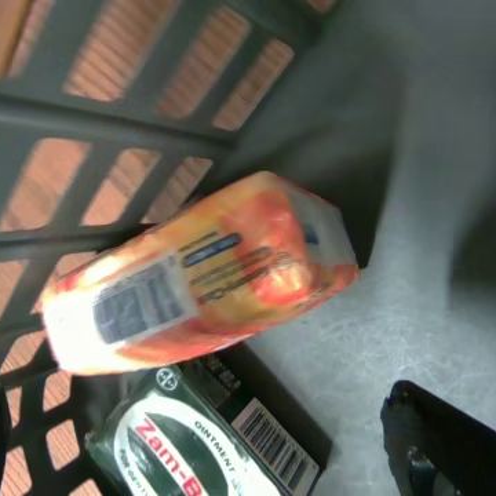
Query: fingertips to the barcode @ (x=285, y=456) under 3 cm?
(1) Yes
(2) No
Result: 2
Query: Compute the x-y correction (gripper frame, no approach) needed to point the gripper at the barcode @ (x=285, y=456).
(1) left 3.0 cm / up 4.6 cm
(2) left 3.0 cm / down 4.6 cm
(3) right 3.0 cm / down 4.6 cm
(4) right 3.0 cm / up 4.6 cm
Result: 3
